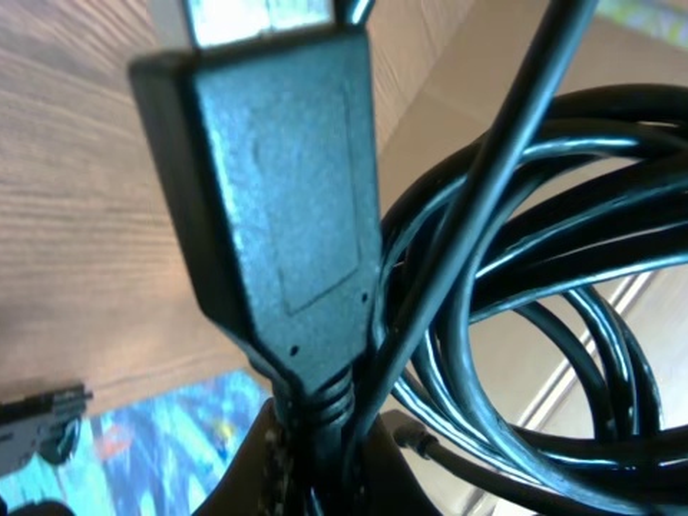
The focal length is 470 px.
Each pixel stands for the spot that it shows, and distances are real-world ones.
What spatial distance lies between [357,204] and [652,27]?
0.832 metres

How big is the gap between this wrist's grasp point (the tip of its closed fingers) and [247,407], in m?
0.857

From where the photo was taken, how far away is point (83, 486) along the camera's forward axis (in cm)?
98.9

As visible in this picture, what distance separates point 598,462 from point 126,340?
0.483 m

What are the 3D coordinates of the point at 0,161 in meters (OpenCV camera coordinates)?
(-0.213, -0.060, 0.280)

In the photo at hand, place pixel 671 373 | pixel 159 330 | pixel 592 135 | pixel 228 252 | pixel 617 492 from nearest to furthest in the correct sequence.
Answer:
pixel 228 252 < pixel 592 135 < pixel 617 492 < pixel 159 330 < pixel 671 373

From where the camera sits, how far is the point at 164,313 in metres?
0.527

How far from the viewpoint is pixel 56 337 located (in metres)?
0.405

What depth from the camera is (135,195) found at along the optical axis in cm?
39.0

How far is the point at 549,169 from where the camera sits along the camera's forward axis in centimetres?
9.2

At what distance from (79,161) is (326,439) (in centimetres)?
32.6

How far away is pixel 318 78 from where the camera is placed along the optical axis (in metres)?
0.059

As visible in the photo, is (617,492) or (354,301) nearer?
(354,301)

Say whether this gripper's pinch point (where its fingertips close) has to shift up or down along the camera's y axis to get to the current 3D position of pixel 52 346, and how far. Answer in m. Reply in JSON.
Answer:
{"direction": "down", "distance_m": 0.045}

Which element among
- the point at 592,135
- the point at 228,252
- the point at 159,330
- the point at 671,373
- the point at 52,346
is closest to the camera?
the point at 228,252

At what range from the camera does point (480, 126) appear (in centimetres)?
75.9

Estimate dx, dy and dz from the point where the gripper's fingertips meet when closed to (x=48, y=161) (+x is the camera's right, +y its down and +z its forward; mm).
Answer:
(-196, -99, 211)

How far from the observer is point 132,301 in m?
0.467

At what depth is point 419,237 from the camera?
0.102 metres

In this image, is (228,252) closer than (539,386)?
Yes

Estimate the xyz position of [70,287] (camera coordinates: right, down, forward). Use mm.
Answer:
(-232, 25, 386)

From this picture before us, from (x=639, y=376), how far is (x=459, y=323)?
7.5cm

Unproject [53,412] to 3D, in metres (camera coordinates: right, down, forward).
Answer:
(-0.273, 0.145, 0.426)

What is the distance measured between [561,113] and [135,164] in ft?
1.157

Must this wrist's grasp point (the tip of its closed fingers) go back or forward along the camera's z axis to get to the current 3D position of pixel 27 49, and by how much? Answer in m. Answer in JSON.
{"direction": "forward", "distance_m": 0.163}

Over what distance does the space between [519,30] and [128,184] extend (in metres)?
0.665

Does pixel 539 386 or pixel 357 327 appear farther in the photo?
pixel 539 386
